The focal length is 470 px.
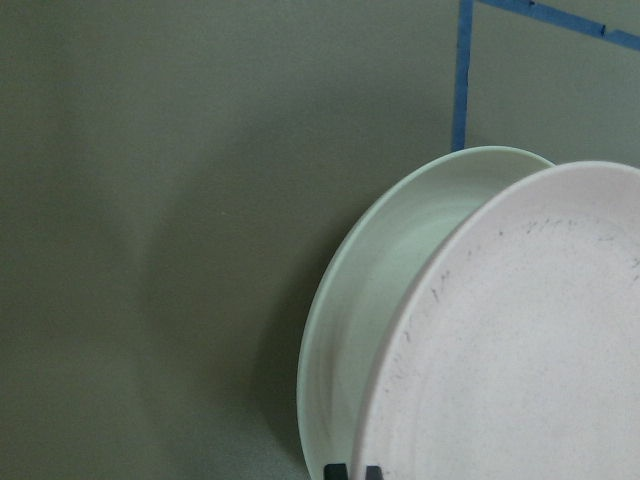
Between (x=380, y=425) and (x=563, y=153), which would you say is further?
(x=563, y=153)

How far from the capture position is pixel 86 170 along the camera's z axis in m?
0.180

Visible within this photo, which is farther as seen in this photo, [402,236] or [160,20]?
[402,236]

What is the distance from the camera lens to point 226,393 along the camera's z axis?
0.215 m

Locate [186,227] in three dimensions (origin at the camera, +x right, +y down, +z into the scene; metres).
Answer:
(-0.057, -0.007, 0.200)

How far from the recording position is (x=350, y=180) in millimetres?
234

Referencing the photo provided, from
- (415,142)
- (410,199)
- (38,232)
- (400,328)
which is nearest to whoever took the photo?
(400,328)

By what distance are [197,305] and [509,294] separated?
5.24 inches

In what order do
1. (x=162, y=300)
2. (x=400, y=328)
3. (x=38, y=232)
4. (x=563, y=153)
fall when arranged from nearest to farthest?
(x=400, y=328), (x=38, y=232), (x=162, y=300), (x=563, y=153)

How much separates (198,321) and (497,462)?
13.8cm

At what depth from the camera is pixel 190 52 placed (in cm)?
19.4

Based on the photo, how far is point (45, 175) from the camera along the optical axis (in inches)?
6.86

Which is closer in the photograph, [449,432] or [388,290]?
[449,432]

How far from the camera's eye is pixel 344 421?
0.741 feet

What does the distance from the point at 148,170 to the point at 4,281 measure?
67 millimetres

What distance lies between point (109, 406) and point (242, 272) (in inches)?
3.06

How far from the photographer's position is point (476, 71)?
0.871ft

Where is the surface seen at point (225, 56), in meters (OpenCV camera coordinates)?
(-0.041, -0.080, 0.201)

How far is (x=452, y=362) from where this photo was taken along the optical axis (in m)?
0.183

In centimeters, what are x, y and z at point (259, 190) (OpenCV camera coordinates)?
(-2.8, -2.4, 21.3)

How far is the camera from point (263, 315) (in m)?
0.219

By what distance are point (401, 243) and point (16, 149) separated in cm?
16.7

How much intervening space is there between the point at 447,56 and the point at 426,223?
0.096 metres
